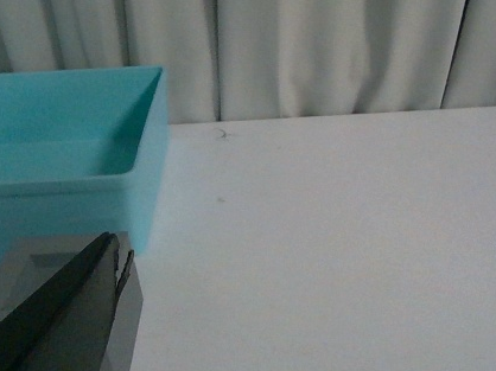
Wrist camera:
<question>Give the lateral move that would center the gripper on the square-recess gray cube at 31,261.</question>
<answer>left 17.6cm</answer>
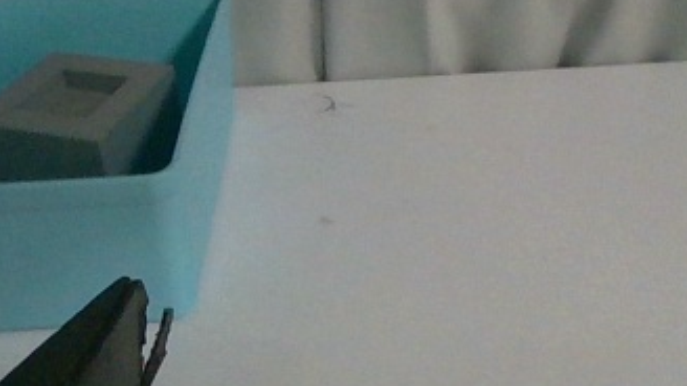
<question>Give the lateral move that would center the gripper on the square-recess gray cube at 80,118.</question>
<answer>left 18.5cm</answer>
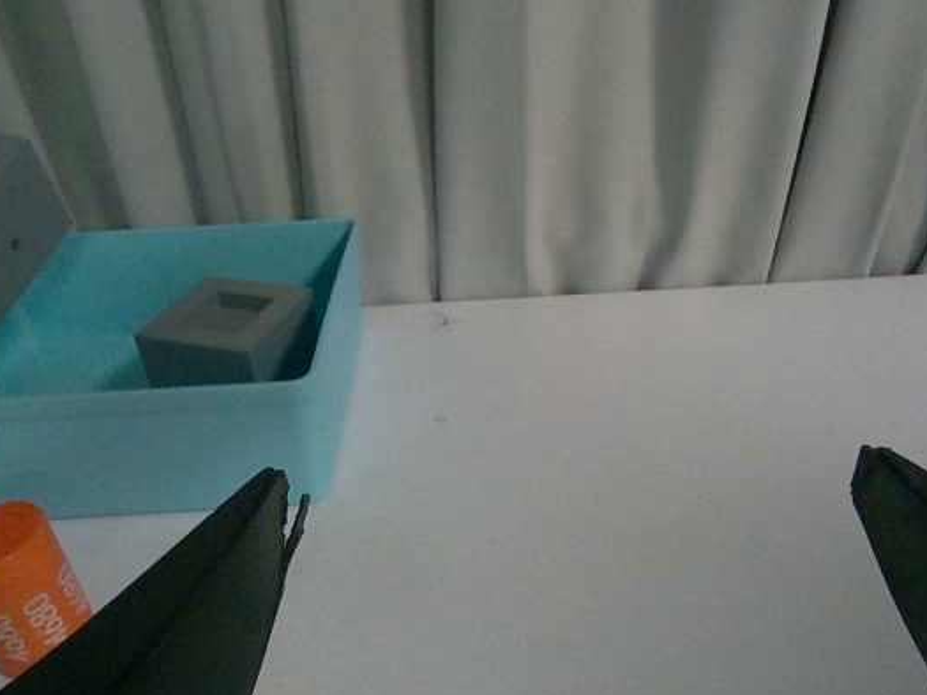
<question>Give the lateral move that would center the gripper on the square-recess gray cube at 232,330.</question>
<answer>left 18.9cm</answer>
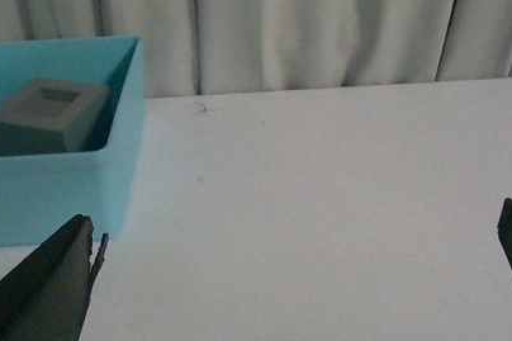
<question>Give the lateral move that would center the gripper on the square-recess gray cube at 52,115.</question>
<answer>left 18.8cm</answer>
